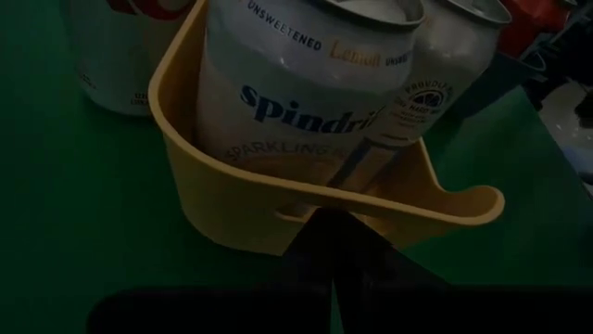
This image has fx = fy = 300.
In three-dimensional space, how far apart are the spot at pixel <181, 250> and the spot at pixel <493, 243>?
22.4 cm
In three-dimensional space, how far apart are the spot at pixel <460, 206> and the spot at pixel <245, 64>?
11.1 cm
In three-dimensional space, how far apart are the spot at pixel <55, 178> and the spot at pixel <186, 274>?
8.3 cm
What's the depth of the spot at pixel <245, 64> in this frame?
8.8 cm
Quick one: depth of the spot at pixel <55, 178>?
14.9 cm
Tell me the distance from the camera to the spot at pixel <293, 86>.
8.8 cm
